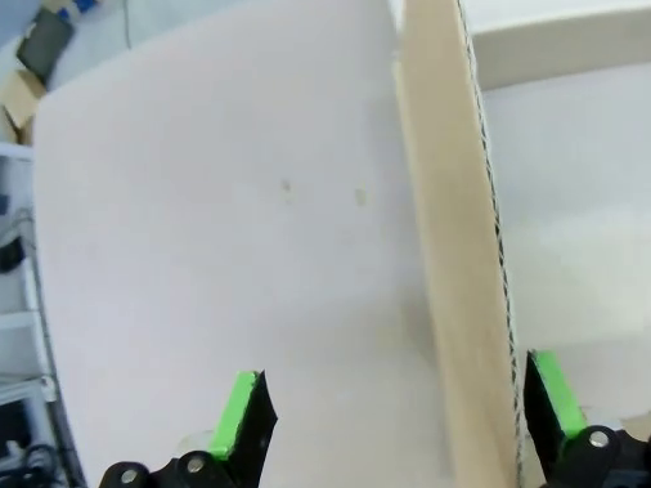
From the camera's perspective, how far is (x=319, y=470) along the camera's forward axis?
34.6 cm

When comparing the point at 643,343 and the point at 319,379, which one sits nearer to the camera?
the point at 643,343

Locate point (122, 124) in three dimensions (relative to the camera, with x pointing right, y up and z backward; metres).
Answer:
(-0.195, 0.113, -0.410)

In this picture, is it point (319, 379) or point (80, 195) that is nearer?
point (319, 379)

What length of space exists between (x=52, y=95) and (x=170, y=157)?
0.683 ft

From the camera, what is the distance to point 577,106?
277 mm

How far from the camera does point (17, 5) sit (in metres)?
1.833

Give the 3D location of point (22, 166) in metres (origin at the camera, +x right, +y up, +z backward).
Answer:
(-1.319, 0.321, -1.713)

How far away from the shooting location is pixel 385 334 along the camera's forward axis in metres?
0.327

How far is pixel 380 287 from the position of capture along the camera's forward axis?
329mm

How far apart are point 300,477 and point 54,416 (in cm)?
168.1

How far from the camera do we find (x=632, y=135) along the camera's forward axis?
0.265 metres

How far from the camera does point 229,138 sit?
369 mm

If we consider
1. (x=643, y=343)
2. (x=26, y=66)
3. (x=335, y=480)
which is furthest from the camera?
(x=26, y=66)

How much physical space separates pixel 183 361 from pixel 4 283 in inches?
74.60

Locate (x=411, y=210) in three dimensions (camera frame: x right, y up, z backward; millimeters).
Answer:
(59, 23, -321)

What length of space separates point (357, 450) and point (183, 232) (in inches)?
8.89

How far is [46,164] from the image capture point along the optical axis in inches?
17.72

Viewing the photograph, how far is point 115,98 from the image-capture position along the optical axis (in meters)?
0.414

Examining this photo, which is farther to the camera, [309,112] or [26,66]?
[26,66]

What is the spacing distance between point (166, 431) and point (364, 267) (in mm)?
247

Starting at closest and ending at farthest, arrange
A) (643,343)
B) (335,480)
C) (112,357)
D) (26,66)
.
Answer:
(643,343) → (335,480) → (112,357) → (26,66)

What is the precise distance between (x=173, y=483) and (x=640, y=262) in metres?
0.302
